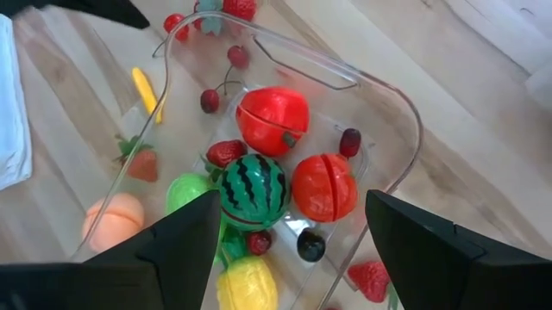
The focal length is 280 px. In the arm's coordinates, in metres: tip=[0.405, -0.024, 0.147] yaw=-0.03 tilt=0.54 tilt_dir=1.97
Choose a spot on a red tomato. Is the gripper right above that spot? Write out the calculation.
Red tomato: at (325, 187)
Spot straight below the gripper: (322, 196)
Error right in the picture ~ 0.002 m
Error up in the picture ~ 0.006 m
Picture right, in the arm's axes = (cos(yaw), sin(yaw)) = (cos(-0.03), sin(-0.03)) = (1.000, -0.030)
Picture up, in the arm's axes = (-sin(yaw), cos(yaw)) = (0.030, 1.000)
Move = error right * picture right + error up * picture up = 0.002 * (1.000, -0.030) + 0.006 * (0.030, 1.000) = (0.002, 0.006) m
Target = tip + move = (0.405, -0.024) + (0.002, 0.006) = (0.407, -0.018) m
Length of the move = sqrt(0.002**2 + 0.006**2) = 0.006 m
Lined up (within 0.02 m)? 0.006 < 0.02, so yes
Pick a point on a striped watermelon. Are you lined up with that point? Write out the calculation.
Striped watermelon: at (253, 191)
Spot straight below the gripper: (322, 196)
Error right in the picture ~ -0.050 m
Error up in the picture ~ 0.003 m
Picture right, in the arm's axes = (cos(yaw), sin(yaw)) = (cos(-0.03), sin(-0.03)) = (1.000, -0.030)
Picture up, in the arm's axes = (-sin(yaw), cos(yaw)) = (0.030, 1.000)
Move = error right * picture right + error up * picture up = -0.050 * (1.000, -0.030) + 0.003 * (0.030, 1.000) = (-0.050, 0.005) m
Target = tip + move = (0.405, -0.024) + (-0.050, 0.005) = (0.355, -0.019) m
Length of the move = sqrt((-0.050)**2 + 0.005**2) = 0.050 m
Lined up (within 0.02 m)? 0.050 >= 0.02, so no
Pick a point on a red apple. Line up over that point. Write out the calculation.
Red apple: at (272, 120)
Spot straight below the gripper: (322, 196)
Error right in the picture ~ -0.038 m
Error up in the picture ~ 0.058 m
Picture right, in the arm's axes = (cos(yaw), sin(yaw)) = (cos(-0.03), sin(-0.03)) = (1.000, -0.030)
Picture up, in the arm's axes = (-sin(yaw), cos(yaw)) = (0.030, 1.000)
Move = error right * picture right + error up * picture up = -0.038 * (1.000, -0.030) + 0.058 * (0.030, 1.000) = (-0.036, 0.059) m
Target = tip + move = (0.405, -0.024) + (-0.036, 0.059) = (0.369, 0.035) m
Length of the move = sqrt((-0.036)**2 + 0.059**2) = 0.069 m
Lined up already (within 0.02 m)? 0.069 >= 0.02, so no
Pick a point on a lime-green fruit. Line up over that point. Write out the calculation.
Lime-green fruit: at (187, 193)
Spot straight below the gripper: (322, 196)
Error right in the picture ~ -0.110 m
Error up in the picture ~ 0.002 m
Picture right, in the arm's axes = (cos(yaw), sin(yaw)) = (cos(-0.03), sin(-0.03)) = (1.000, -0.030)
Picture up, in the arm's axes = (-sin(yaw), cos(yaw)) = (0.030, 1.000)
Move = error right * picture right + error up * picture up = -0.110 * (1.000, -0.030) + 0.002 * (0.030, 1.000) = (-0.110, 0.005) m
Target = tip + move = (0.405, -0.024) + (-0.110, 0.005) = (0.295, -0.019) m
Length of the move = sqrt((-0.110)**2 + 0.005**2) = 0.110 m
Lined up already (within 0.02 m)? 0.110 >= 0.02, so no
